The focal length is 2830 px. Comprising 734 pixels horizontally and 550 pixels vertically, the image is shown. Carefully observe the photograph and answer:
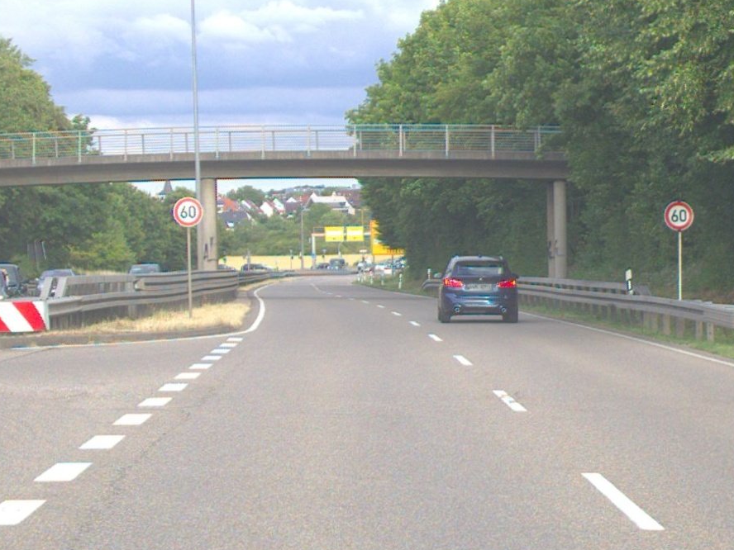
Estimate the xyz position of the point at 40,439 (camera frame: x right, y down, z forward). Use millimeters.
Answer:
(-2672, 1343, 23167)

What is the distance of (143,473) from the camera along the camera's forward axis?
64.0ft

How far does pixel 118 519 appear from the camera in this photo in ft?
53.2

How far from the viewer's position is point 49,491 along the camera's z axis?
709 inches

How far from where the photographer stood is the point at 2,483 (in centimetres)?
1872

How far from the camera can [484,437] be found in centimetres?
2334

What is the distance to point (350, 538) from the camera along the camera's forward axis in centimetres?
1507

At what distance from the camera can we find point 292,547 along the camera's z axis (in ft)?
47.9

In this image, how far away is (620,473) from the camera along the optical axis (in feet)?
64.7

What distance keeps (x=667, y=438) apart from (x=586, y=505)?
20.5 ft

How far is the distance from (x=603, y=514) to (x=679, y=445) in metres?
6.02

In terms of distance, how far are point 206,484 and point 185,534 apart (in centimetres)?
347

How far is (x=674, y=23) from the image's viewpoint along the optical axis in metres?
50.5

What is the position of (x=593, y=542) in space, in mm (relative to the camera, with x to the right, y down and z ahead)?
(1204, 1409, 15017)

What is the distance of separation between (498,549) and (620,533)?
1.13 meters

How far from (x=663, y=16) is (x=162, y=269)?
21.5 metres

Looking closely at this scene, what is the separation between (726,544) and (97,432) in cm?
1015

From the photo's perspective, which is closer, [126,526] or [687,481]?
[126,526]

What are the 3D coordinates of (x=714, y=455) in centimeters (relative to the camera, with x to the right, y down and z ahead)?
(264, 136, 2146)
